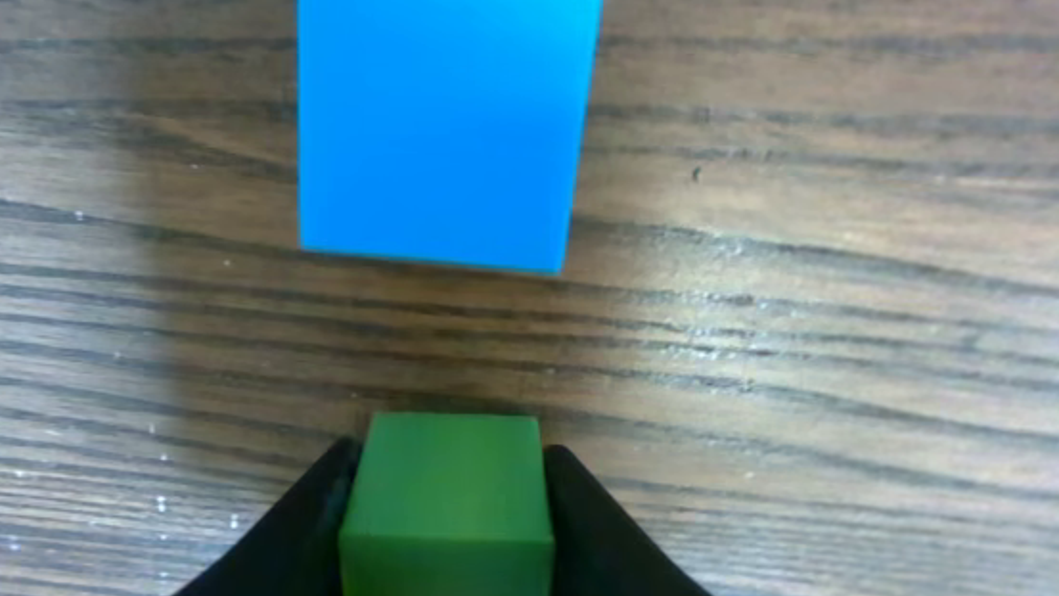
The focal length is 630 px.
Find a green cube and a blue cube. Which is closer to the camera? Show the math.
Green cube: pixel (449, 487), depth ≈ 8.0 cm
Blue cube: pixel (449, 114), depth ≈ 5.5 cm
Depths: 5.5 < 8.0
Closer: blue cube
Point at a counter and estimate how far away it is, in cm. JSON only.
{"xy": [833, 315], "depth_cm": 8.9}
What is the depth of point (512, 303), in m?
0.091
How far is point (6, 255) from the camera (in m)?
0.093
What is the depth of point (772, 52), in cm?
7.8
